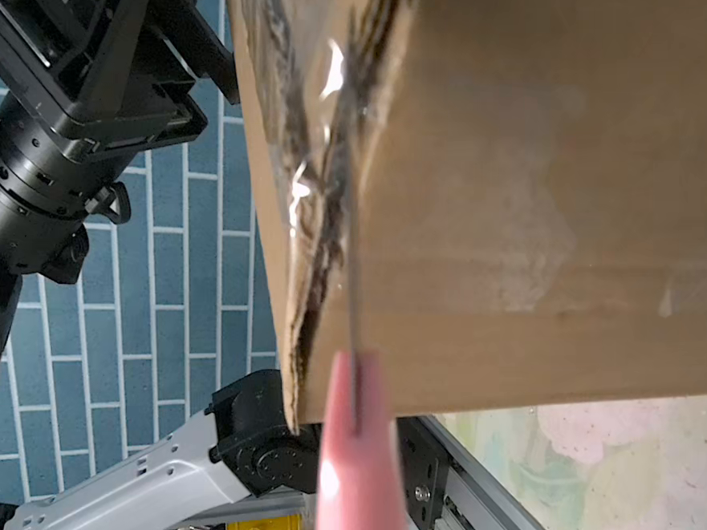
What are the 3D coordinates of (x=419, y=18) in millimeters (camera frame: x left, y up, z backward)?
(-8, 25, -66)

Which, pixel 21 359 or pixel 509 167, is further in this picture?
pixel 21 359

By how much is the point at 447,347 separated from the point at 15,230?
0.798 ft

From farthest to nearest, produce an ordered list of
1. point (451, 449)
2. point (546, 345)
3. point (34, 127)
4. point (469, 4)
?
point (451, 449), point (34, 127), point (546, 345), point (469, 4)

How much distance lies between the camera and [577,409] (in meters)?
0.266

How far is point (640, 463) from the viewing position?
227 mm

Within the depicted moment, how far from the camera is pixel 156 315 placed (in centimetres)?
69.9

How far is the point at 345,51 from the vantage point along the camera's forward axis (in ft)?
0.240

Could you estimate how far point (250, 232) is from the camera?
2.367ft

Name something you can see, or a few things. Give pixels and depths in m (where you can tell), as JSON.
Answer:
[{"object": "box", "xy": [659, 103], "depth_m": 0.082}, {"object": "knife", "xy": [358, 519]}]

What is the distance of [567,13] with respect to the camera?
0.069 meters

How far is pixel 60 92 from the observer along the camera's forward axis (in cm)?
19.4

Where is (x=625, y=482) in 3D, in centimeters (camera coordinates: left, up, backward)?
(-12.4, -9.3, -23.4)

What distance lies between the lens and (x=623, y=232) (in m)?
0.103

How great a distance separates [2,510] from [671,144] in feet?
1.625

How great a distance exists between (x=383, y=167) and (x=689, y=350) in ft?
0.388

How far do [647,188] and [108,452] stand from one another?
76.5 cm

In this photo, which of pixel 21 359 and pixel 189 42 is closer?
pixel 189 42
